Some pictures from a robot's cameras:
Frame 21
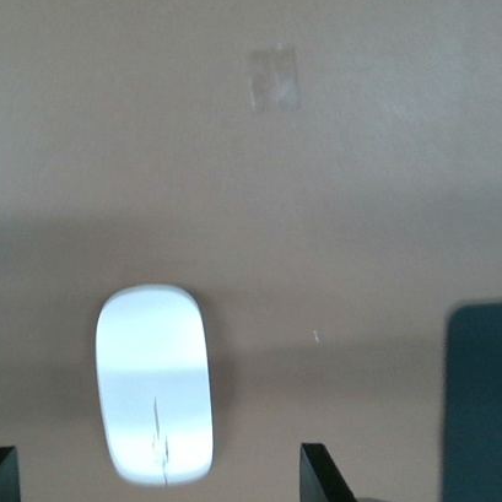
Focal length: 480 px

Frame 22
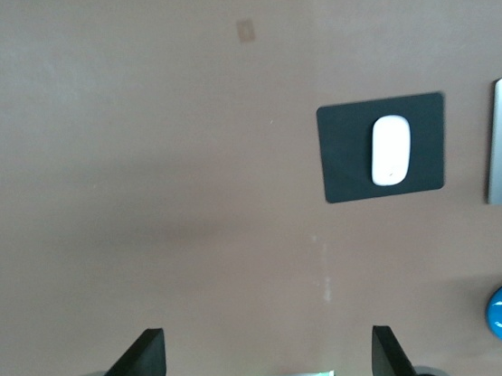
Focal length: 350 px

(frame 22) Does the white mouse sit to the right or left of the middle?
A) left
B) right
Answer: B
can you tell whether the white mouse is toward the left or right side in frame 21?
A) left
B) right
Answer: A
